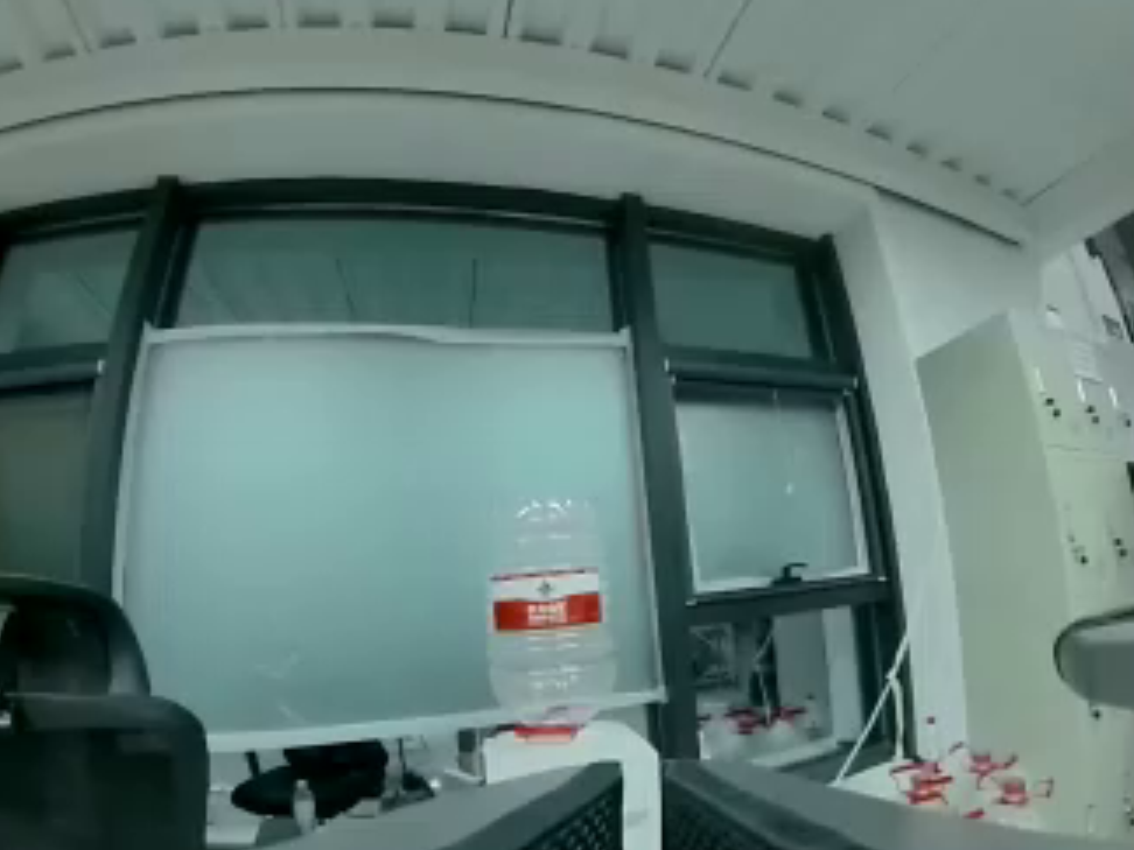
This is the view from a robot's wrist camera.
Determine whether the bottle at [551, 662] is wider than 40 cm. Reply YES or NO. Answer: NO
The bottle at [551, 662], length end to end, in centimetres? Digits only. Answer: 40.5
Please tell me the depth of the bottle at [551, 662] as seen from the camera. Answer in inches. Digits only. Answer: 34.7
